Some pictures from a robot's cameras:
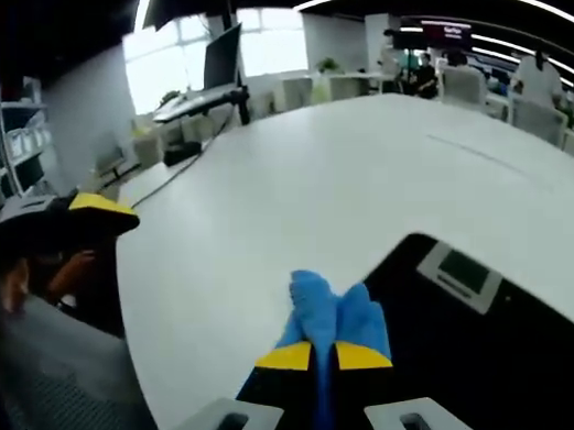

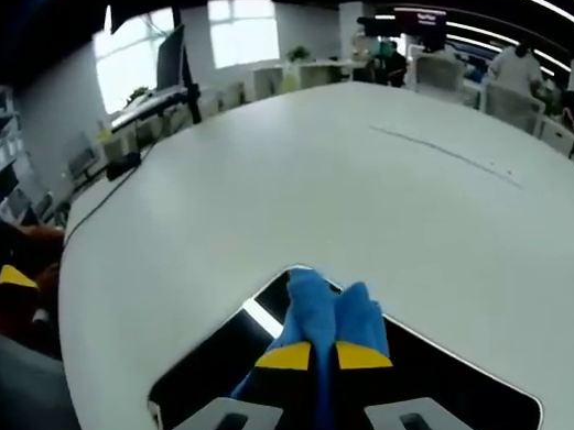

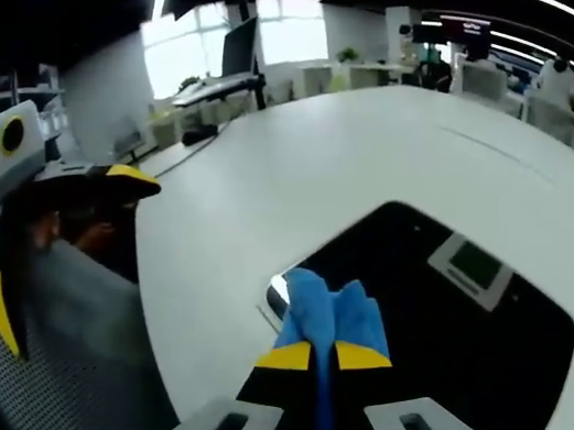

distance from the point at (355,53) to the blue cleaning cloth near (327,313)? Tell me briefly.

approx 443.2 centimeters

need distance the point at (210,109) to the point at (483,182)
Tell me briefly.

approx 292.4 centimeters

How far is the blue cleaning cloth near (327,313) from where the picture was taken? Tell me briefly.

Roughly 10.9 centimeters.

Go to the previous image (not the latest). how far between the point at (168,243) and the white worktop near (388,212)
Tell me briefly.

approx 21.8 centimeters

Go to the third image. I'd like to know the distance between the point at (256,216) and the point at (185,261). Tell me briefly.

They're about 8.4 centimeters apart.

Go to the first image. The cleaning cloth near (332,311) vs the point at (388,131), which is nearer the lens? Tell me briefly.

Pretty sure it's the cleaning cloth near (332,311).

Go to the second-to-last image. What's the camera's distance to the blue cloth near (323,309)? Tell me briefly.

The blue cloth near (323,309) sits about 10.7 centimeters away.

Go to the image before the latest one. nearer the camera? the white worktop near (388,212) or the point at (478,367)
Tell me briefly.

The point at (478,367), by the look of it.

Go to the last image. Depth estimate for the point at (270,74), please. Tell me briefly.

That's 423.0 centimeters.

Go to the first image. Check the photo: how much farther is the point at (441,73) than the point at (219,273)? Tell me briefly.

The point at (441,73) sits 120.7 centimeters further back.

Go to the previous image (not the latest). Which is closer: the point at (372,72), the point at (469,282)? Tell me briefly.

the point at (469,282)

